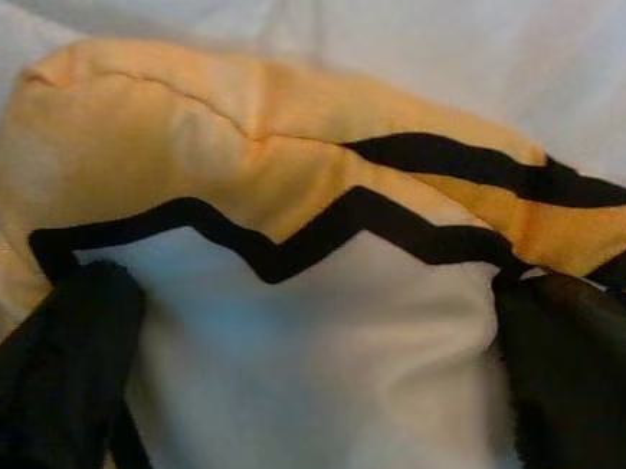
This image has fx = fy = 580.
- At what distance from the camera does the surface at (134, 20) appear?
- 3.2in
- I'm wondering how far the surface at (515, 43) is from the surface at (124, 108).
- 2.4in
- Please tell me the depth of the surface at (292, 259) as seen from the camera.
- 3.5in
- Checking: how far is the surface at (292, 259) from the surface at (75, 157)?
- 1.4in
